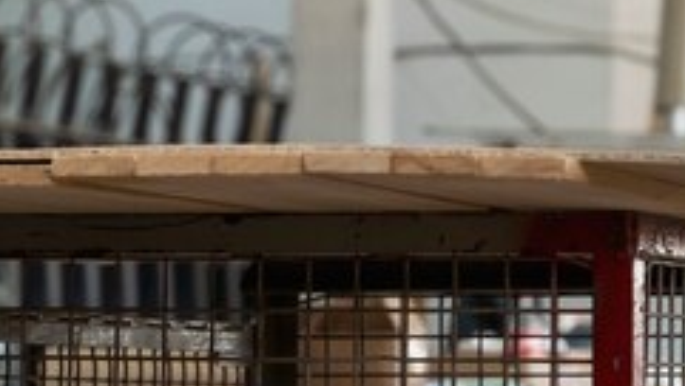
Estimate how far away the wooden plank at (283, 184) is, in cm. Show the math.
Opposite edges: (52, 158), (466, 207)
Physical span ≈ 32.8 cm
Span in pixels = √((466 − 52)² + (207 − 158)²) = 417 px
Focal length ≈ 3140 px
Distance = focal length × physical span ÷ span in pixels = 3140 × 32.8 ÷ 417 = 247.0 cm
